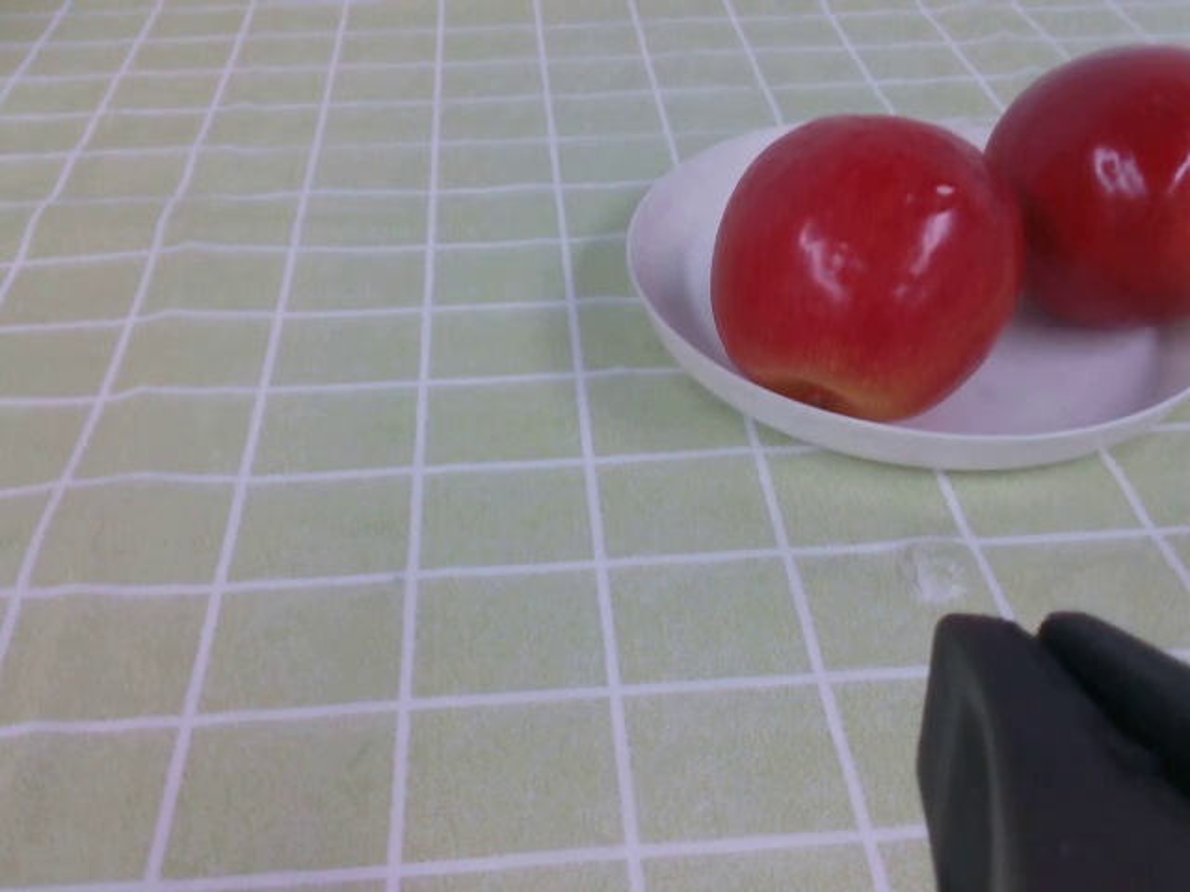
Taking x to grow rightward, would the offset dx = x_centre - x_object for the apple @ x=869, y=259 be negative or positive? negative
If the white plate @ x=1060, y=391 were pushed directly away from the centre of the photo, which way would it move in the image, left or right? right
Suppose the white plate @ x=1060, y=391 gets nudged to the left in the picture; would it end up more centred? yes
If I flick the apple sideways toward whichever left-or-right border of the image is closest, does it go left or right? right
